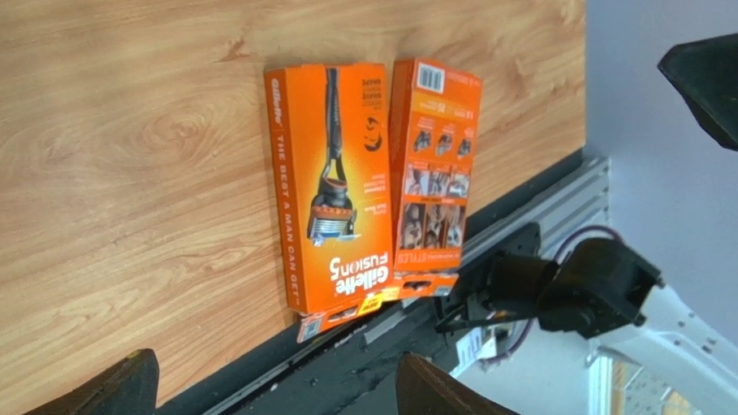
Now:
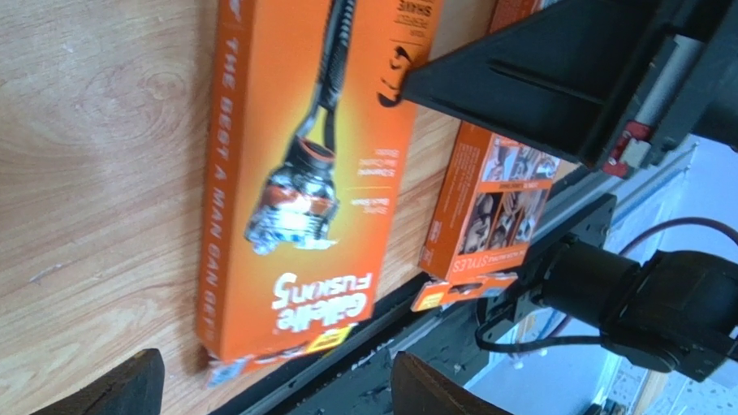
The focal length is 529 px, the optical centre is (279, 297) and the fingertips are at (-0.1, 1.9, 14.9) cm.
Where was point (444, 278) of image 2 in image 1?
[395, 270]
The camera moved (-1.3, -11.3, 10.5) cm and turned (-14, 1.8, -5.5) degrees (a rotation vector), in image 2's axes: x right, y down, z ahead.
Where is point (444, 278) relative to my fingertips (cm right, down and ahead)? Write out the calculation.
Match in image 1: (395, 270)
Lens distortion: small
Without the rotation = (395, 270) rotated by (14, -1.8, 5.5) degrees = (391, 148)
Shift in y = 148 − 278 = -130 px
Pixels from centre = 148 − 297 = -149 px
Depth = (focal length × move down − pixels from centre × move ahead) / shift = (529 × (-11.3) − (-149) × 10.5) / (-130) = (-5977.7 − (-1564.5)) / (-130) = -4413.2 / (-130) = 33.9 cm
Right of the camera = (x − centre x) × depth / focal length = (444 − 279) × 33.9 / 529 = 10.6 cm
Down from the camera = (y − centre y) × depth / focal length = (278 − 297) × 33.9 / 529 = -1.2 cm
Offset = (right, down, depth) − fingertips = (10.6, -1.2, 33.9) − (-0.1, 1.9, 14.9) = (10.7, -3.1, 19.0) cm
Between the fingers? no
